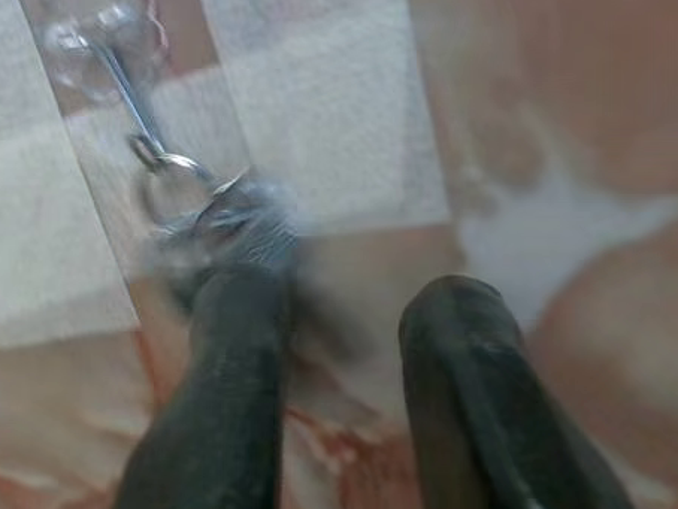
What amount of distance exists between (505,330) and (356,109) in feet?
0.148

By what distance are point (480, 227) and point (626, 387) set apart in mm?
46

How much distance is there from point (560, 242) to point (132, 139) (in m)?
0.081

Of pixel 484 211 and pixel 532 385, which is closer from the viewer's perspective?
pixel 532 385

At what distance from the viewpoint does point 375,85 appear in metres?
0.105

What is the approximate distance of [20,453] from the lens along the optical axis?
13.5cm

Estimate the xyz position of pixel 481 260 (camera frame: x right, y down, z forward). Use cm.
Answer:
(2.7, 0.1, 11.6)

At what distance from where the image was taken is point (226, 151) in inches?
4.25

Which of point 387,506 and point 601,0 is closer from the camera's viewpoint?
point 601,0

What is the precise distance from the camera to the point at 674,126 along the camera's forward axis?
4.29 inches

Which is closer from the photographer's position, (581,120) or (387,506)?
(581,120)

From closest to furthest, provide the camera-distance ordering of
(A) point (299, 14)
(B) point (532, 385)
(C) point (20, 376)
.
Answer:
(B) point (532, 385), (A) point (299, 14), (C) point (20, 376)

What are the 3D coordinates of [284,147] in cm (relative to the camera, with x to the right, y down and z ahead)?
(-1.0, -1.9, 10.8)

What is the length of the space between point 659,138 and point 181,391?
9.2 centimetres

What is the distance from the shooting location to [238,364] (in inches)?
2.92

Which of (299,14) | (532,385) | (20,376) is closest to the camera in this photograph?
(532,385)

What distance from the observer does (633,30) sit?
103 mm

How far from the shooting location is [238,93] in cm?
10.5

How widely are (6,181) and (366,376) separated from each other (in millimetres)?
79

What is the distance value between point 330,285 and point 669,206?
2.50 inches

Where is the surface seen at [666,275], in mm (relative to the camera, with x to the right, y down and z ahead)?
(62, 4, 118)

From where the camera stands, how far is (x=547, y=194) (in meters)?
0.113

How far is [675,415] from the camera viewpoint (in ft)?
0.414
